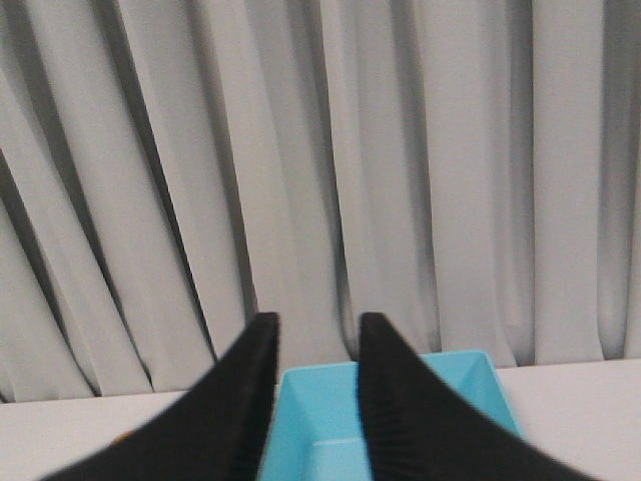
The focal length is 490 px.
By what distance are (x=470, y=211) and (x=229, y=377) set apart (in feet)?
1.80

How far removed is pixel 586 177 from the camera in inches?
22.32

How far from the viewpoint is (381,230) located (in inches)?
24.61

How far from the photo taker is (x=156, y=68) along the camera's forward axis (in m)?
0.59

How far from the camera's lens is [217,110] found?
625 millimetres

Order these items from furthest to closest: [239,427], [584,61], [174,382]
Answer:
[174,382] → [584,61] → [239,427]

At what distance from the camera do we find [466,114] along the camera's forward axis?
55.7 centimetres

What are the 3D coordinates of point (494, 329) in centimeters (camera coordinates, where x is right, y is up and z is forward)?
(23.7, -13.4, 66.4)

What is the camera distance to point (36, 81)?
0.64 m

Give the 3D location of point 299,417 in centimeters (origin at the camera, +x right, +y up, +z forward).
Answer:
(-2.0, -22.3, 58.5)

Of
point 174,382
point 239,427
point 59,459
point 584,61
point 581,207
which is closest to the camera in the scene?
point 239,427

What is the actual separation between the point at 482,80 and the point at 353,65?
5.62 inches

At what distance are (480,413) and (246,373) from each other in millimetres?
41

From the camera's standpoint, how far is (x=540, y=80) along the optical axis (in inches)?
21.21

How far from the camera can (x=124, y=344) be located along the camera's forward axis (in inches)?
29.35

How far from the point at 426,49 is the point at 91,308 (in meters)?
0.57

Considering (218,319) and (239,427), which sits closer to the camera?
(239,427)

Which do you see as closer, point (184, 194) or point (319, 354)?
point (184, 194)

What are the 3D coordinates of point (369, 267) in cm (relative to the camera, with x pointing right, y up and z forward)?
(6.7, -5.0, 63.8)

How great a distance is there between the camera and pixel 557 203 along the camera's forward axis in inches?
23.03

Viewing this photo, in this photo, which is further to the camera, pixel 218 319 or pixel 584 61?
pixel 218 319

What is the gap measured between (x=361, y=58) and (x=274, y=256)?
266 mm

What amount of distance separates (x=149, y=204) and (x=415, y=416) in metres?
0.62
